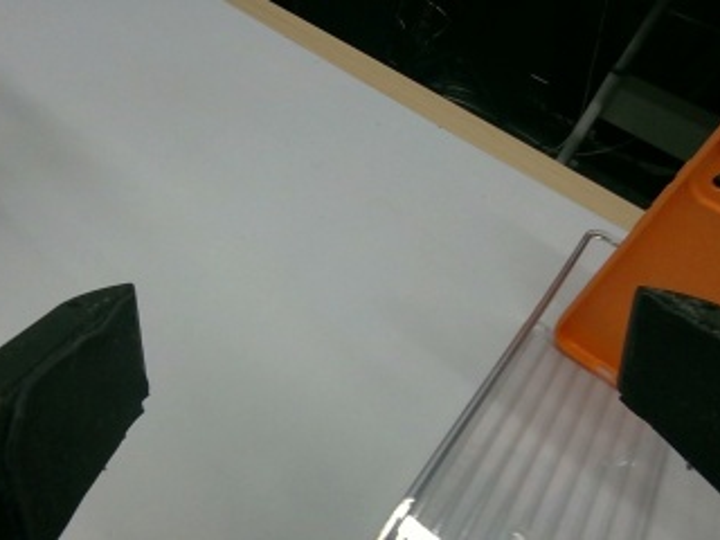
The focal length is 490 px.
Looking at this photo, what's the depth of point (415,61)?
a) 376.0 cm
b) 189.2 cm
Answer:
b
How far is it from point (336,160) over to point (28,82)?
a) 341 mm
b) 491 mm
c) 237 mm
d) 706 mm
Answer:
c
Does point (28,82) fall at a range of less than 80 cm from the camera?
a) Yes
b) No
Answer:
a
